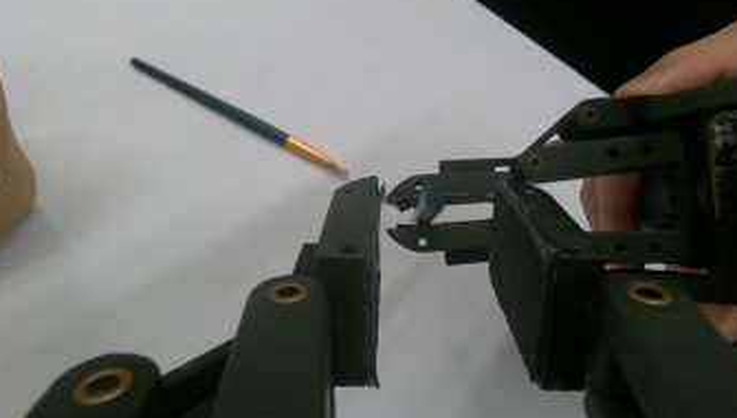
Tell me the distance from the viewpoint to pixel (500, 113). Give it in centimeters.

about 40.2 cm

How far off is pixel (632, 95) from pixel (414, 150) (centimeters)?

about 20.1 cm

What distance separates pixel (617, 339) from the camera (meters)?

about 0.066 m

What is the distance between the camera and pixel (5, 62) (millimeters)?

about 277 mm

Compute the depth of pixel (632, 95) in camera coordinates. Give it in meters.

about 0.147 m

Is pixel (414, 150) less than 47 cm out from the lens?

yes

